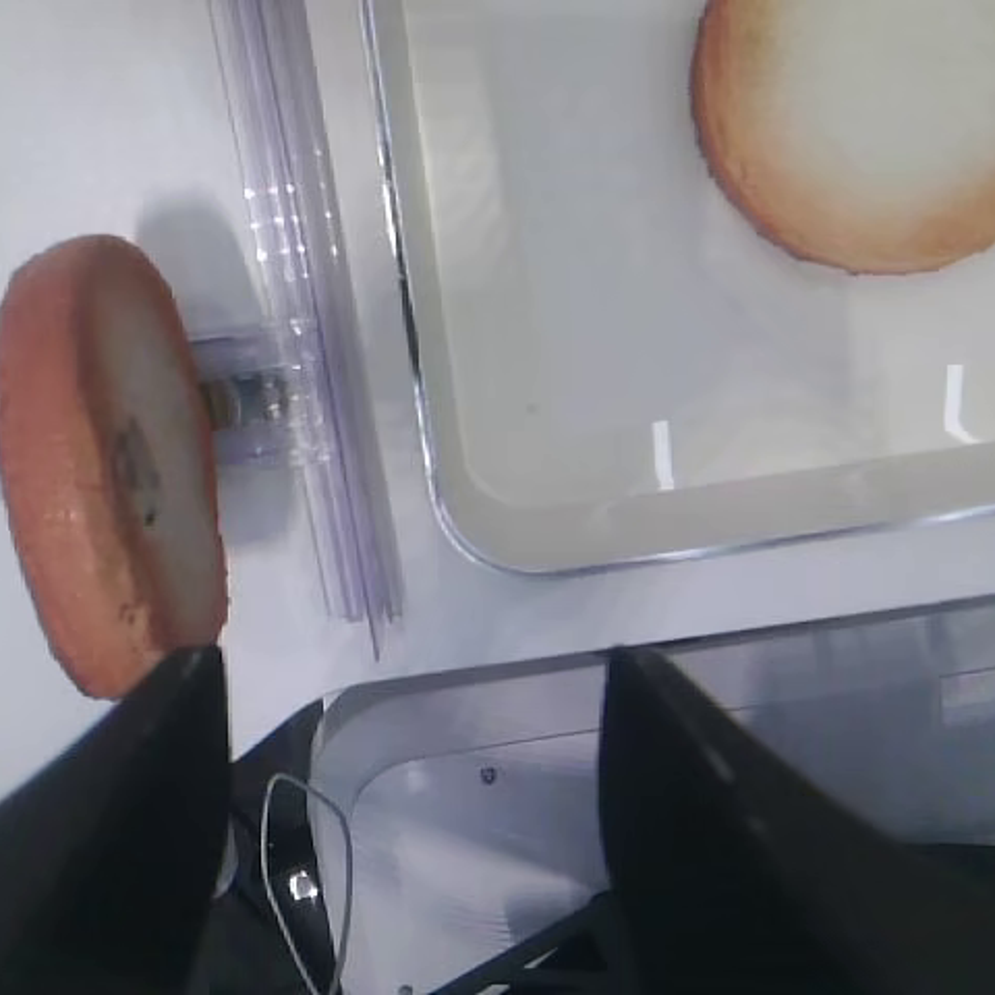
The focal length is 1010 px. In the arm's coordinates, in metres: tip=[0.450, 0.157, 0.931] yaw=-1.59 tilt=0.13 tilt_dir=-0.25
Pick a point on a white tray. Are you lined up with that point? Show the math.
White tray: pixel (649, 388)
Where the gripper would land: (391, 421)
Offset right in the picture ~ 0.069 m
Offset up in the picture ~ 0.007 m
Picture right, in the arm's axes = (cos(yaw), sin(yaw)) = (cos(-1.59), sin(-1.59)) = (-0.019, -1.000)
Picture up, in the arm's axes = (-sin(yaw), cos(yaw)) = (1.000, -0.019)
Move = offset right * picture right + offset up * picture up = 0.069 * (-0.019, -1.000) + 0.007 * (1.000, -0.019) = (0.006, -0.069) m
Goal = tip + move = (0.450, 0.157) + (0.006, -0.069) = (0.456, 0.088) m
Length of the move = sqrt(0.006**2 + (-0.069)**2) = 0.069 m
Lined up (within 0.02 m)? 0.069 >= 0.02, so no
